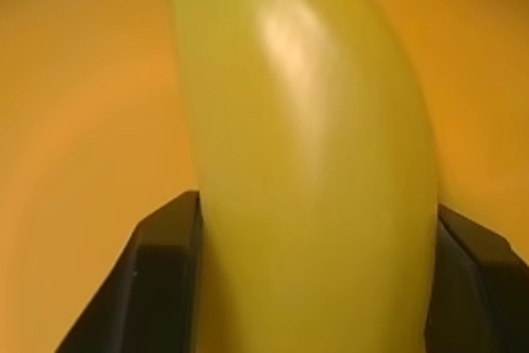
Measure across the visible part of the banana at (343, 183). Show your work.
Real span ≈ 3.4 cm
Edge pixels: (201, 198), (437, 174)
Span in pixels = √((437 - 201)² + (198 - 174)²) = 237 px
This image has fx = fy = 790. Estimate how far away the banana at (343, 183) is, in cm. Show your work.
Distance from the camera = focal length × real span / span in pixels = 790 × 3.4 / 237 = 11.3 cm
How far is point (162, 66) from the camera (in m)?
0.153
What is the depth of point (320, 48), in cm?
10.5
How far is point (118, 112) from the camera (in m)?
0.161
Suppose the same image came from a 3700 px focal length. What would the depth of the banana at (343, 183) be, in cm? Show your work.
Distance from the camera = focal length × real span / span in pixels = 3700 × 3.4 / 237 = 53.1 cm
